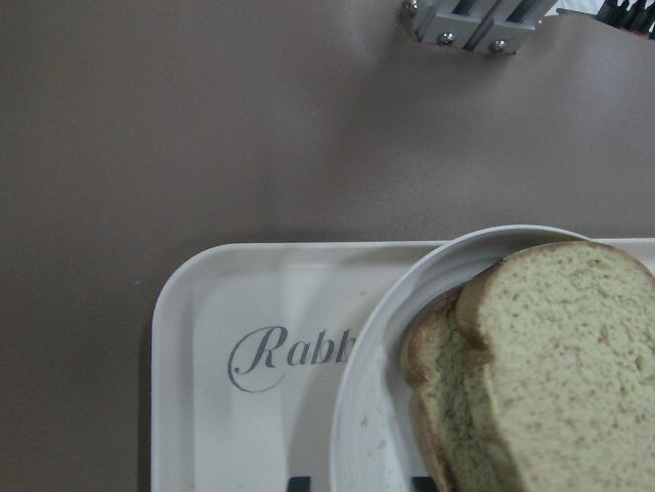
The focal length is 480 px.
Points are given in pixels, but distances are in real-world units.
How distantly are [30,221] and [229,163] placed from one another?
3.52 inches

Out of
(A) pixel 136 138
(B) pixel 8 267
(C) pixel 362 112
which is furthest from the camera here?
(C) pixel 362 112

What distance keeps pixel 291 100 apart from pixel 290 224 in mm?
67

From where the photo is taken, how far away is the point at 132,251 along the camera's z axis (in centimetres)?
21.0

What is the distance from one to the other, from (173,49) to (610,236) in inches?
10.22

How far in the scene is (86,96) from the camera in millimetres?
222

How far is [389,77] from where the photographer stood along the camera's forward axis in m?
0.27

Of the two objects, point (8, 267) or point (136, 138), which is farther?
point (136, 138)

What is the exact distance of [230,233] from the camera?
222 millimetres

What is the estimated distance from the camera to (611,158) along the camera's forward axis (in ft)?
0.95

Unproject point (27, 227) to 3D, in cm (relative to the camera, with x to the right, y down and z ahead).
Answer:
(-12.8, -0.9, 20.2)

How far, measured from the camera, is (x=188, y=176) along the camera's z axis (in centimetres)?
22.4

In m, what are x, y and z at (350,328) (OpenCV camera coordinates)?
(0.011, 0.037, 0.222)

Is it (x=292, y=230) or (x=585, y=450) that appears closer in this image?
(x=585, y=450)

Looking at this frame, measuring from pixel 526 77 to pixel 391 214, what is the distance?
13.1 cm

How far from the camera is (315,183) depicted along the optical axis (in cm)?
23.9

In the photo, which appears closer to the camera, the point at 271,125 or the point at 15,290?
the point at 15,290

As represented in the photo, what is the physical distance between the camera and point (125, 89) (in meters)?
0.23

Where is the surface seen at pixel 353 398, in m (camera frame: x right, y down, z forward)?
(0.011, 0.064, 0.204)

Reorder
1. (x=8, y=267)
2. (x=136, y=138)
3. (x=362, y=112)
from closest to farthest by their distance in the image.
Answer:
(x=8, y=267)
(x=136, y=138)
(x=362, y=112)

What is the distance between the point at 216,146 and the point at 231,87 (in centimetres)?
3.4

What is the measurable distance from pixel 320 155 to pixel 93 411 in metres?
0.15

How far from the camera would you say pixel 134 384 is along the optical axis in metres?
0.20
